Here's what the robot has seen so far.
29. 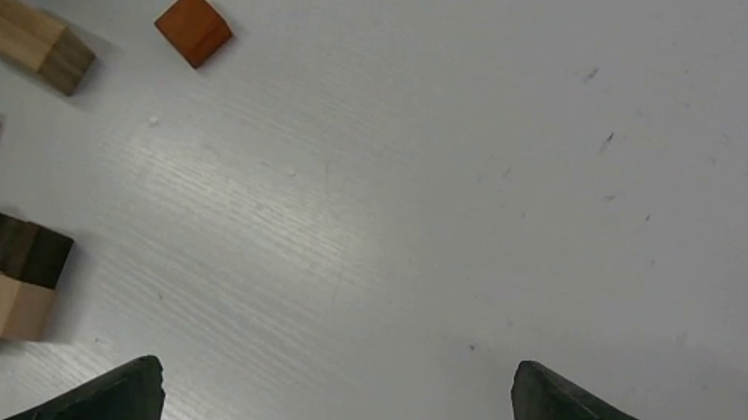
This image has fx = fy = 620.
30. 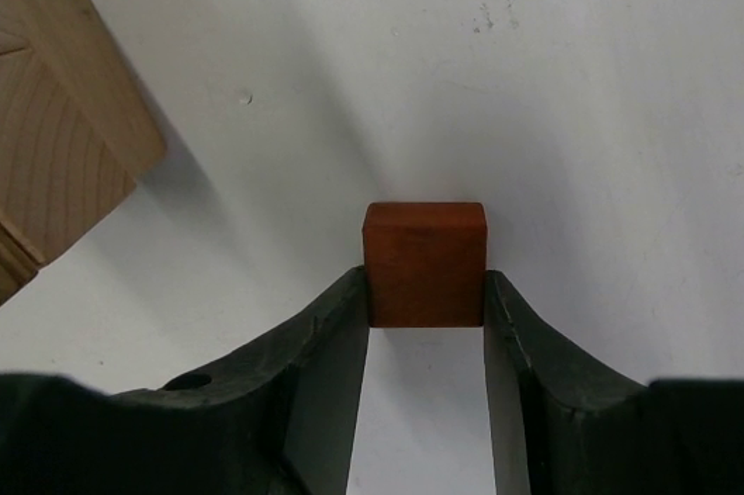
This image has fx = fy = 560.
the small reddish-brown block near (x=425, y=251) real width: 3.0 cm.
